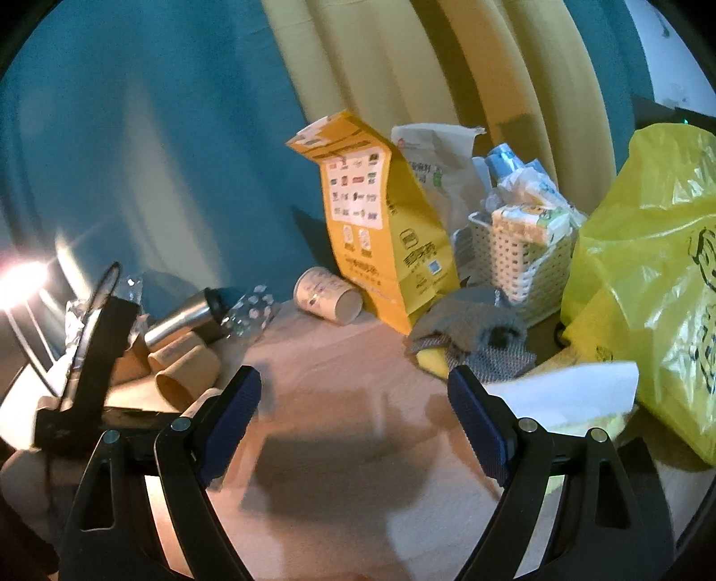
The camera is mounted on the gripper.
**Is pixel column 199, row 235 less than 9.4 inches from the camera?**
No

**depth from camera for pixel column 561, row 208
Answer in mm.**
Approximately 186 millimetres

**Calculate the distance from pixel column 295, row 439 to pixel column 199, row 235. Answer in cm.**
Approximately 37.1 centimetres

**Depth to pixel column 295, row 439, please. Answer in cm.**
Approximately 24.0 centimetres

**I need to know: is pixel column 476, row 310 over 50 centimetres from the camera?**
No

